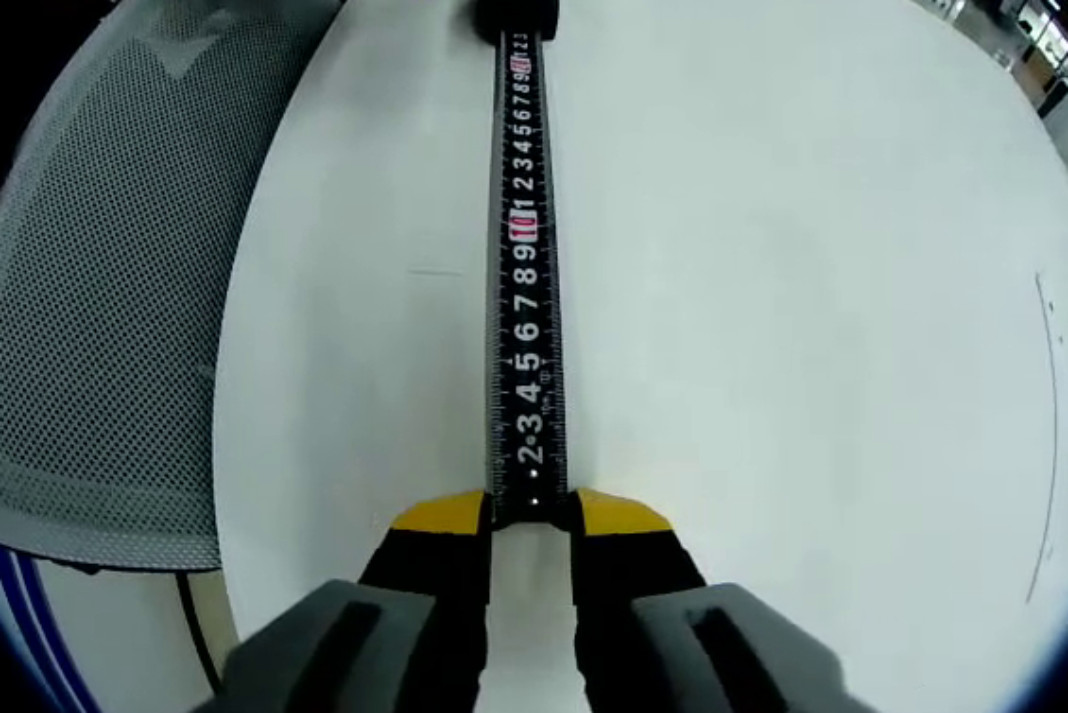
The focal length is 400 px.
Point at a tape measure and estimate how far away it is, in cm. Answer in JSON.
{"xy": [526, 413], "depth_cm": 12.0}
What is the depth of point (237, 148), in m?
0.20
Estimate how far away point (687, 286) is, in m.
0.14
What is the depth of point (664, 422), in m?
0.13
